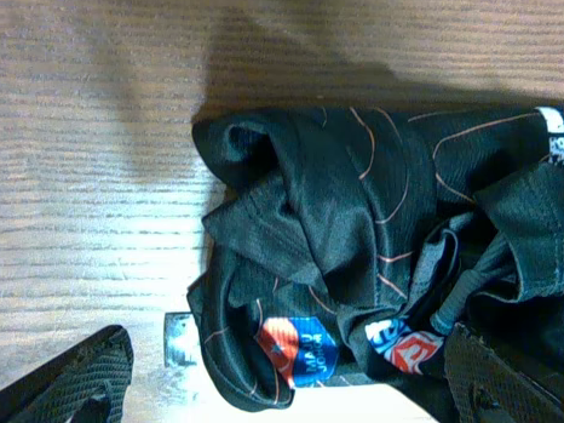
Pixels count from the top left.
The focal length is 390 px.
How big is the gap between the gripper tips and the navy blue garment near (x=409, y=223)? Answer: About 0.063 metres straight-line.
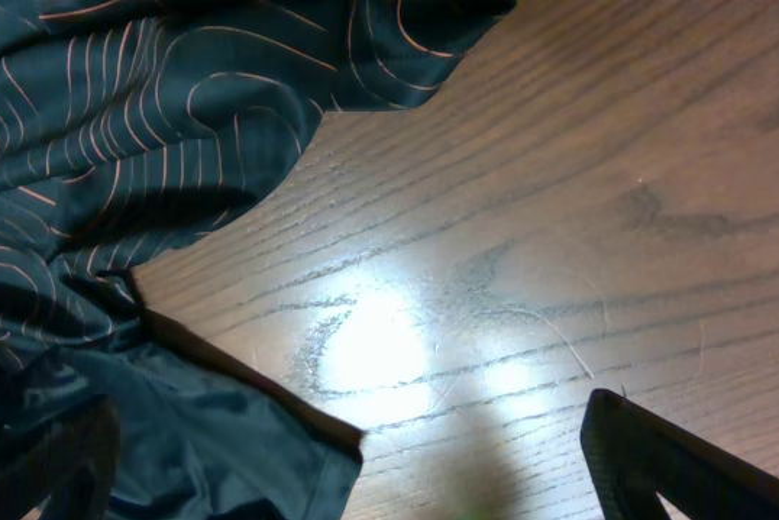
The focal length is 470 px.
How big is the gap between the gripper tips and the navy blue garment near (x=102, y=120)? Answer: About 0.175 metres straight-line.
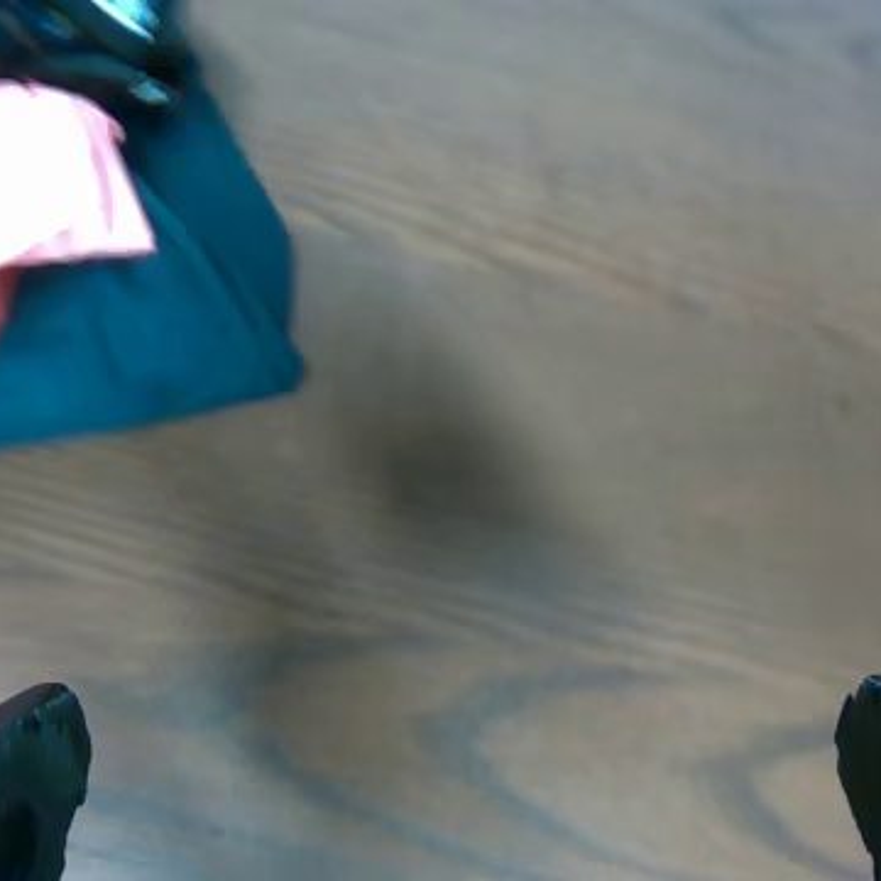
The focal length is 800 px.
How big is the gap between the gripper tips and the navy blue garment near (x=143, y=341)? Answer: About 0.239 metres straight-line.
